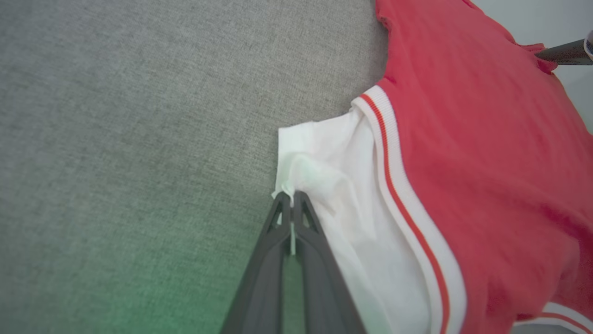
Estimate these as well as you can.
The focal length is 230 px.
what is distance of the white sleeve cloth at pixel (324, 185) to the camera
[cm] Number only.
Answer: 10.4
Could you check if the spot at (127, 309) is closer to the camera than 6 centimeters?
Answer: nope
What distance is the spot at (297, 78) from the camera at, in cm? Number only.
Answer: 12.5
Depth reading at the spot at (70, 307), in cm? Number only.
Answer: 7.8
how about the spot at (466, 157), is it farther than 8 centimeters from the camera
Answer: yep
